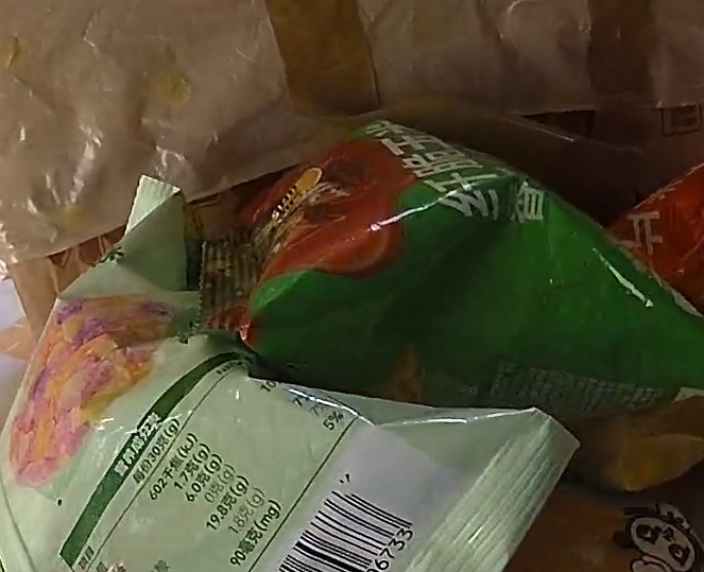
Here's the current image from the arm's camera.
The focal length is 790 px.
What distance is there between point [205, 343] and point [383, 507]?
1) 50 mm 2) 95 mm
1) 50 mm
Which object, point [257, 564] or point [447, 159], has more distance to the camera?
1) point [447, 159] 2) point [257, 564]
1) point [447, 159]
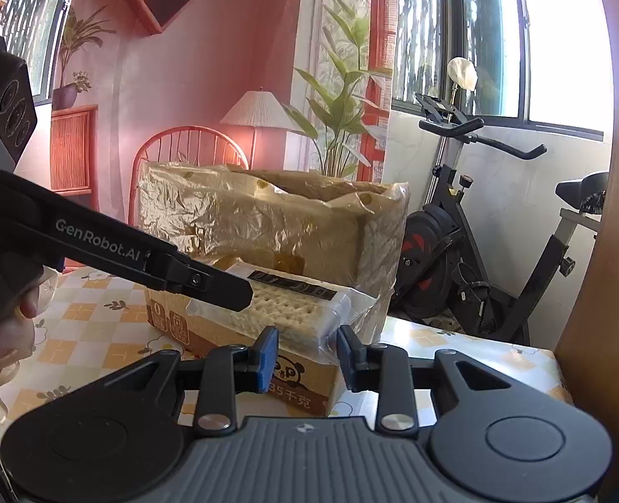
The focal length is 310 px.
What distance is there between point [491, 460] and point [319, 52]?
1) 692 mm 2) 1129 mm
2) 1129 mm
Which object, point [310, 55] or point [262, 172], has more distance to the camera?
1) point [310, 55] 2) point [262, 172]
1) point [310, 55]
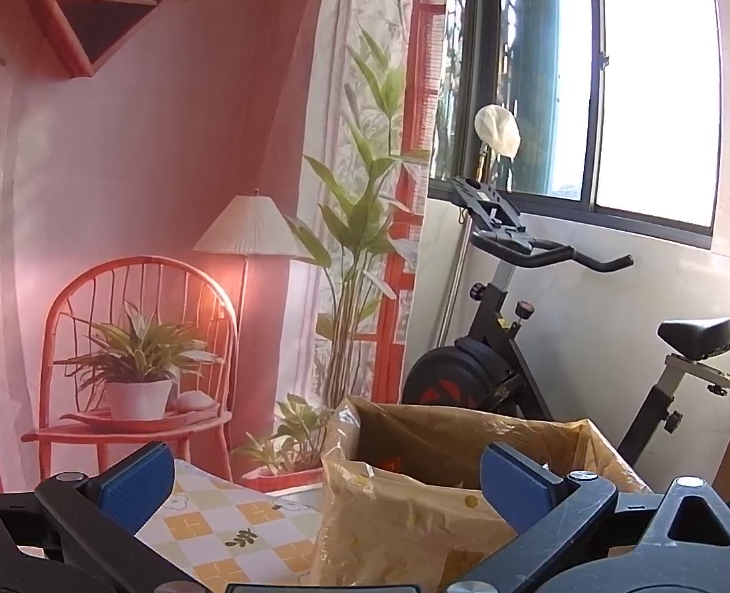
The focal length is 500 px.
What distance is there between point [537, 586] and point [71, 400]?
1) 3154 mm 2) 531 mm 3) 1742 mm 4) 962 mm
4) 962 mm
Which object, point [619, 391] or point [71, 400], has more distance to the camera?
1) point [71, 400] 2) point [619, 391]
2) point [619, 391]
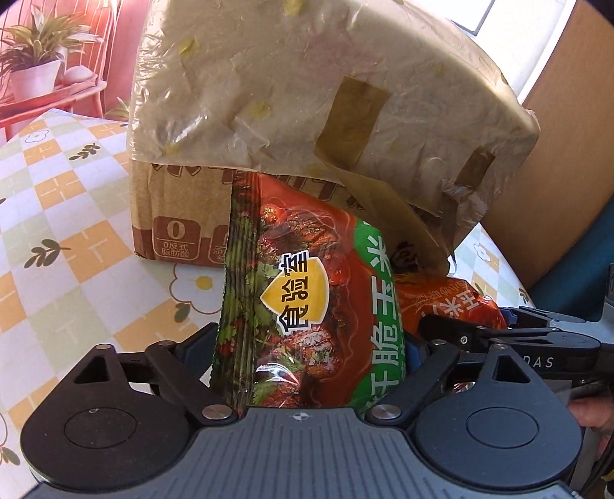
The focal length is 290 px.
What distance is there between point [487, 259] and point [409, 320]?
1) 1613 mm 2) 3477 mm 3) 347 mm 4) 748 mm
3) 347 mm
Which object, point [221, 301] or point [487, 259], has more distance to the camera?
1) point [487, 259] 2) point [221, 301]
1) point [487, 259]
